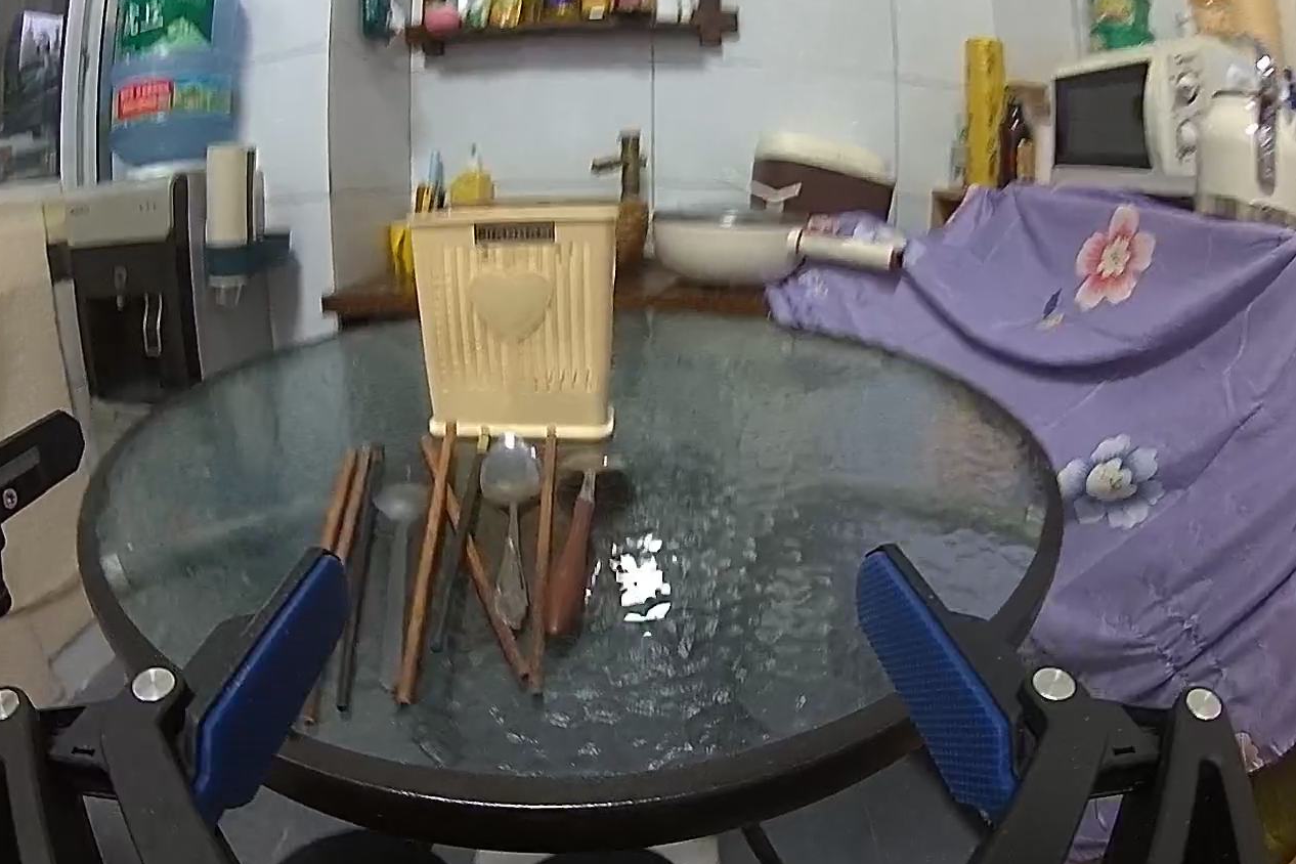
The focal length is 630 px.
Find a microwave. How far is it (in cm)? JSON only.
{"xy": [1108, 104], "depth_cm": 74.3}
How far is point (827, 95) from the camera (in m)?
1.32
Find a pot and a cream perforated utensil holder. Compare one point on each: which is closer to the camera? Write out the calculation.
Pot: pixel (743, 243), depth: about 99.6 cm
Cream perforated utensil holder: pixel (516, 285), depth: about 41.1 cm
Compare the depths: 41.1 < 99.6
Closer: cream perforated utensil holder
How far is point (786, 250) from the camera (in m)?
1.01
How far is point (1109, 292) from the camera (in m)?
0.65
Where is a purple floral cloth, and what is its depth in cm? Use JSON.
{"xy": [1130, 317], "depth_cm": 58.7}
